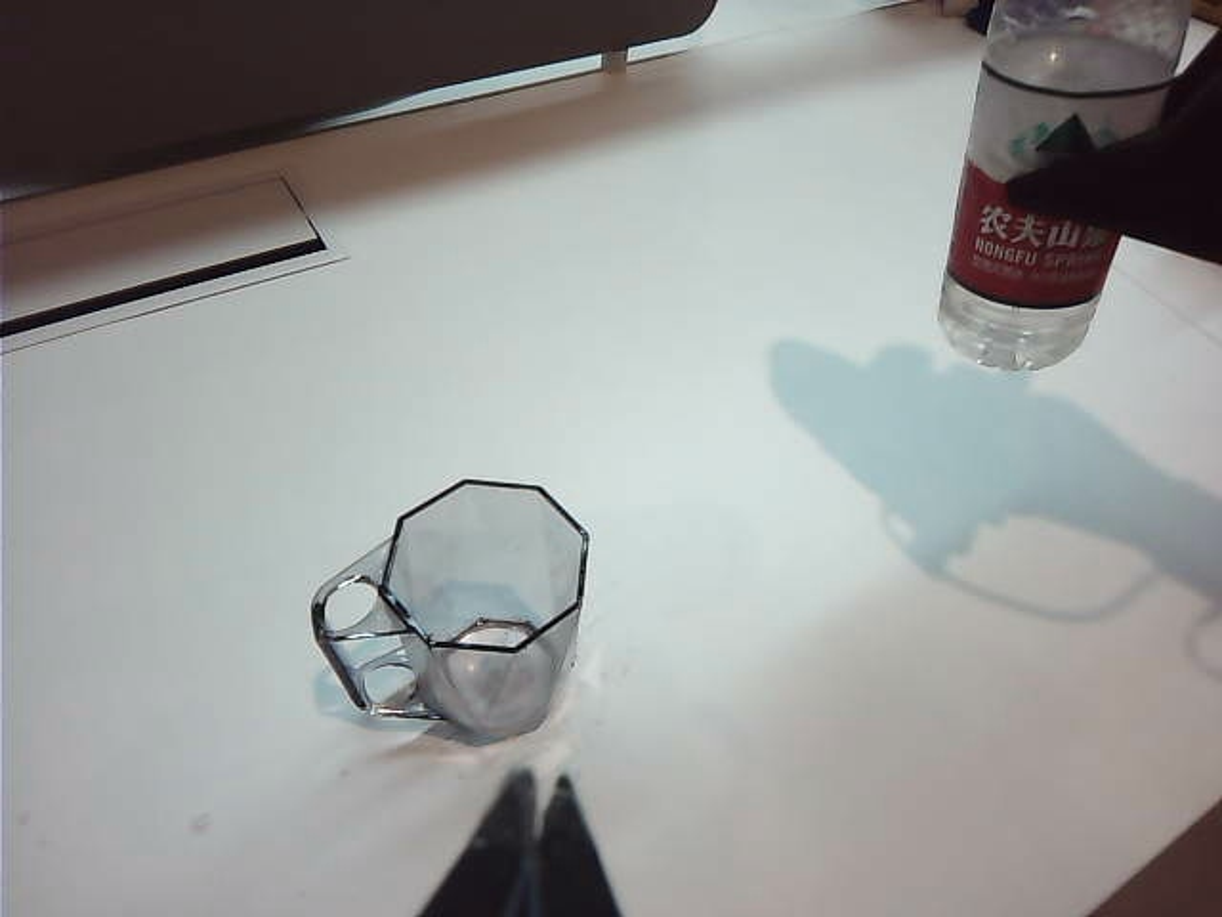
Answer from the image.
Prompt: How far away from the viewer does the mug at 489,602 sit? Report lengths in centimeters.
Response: 42.2 cm

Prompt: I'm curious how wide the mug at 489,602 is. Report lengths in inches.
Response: 3.8 in

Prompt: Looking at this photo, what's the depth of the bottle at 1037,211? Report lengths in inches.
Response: 12.8 in

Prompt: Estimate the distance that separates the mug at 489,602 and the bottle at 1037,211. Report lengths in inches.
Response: 11.4 in

